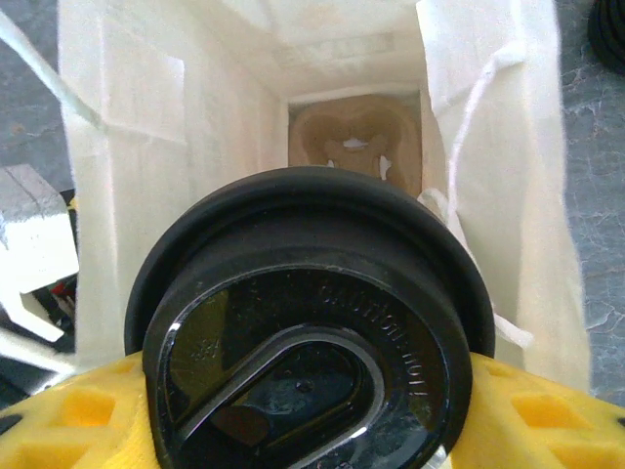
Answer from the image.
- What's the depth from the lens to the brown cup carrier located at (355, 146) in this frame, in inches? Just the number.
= 13.2
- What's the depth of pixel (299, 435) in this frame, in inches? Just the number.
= 3.4
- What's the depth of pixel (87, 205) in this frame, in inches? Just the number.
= 4.7
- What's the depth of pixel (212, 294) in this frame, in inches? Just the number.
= 2.9
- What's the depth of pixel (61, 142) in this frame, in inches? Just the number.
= 16.5
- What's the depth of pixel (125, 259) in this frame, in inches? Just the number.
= 5.1
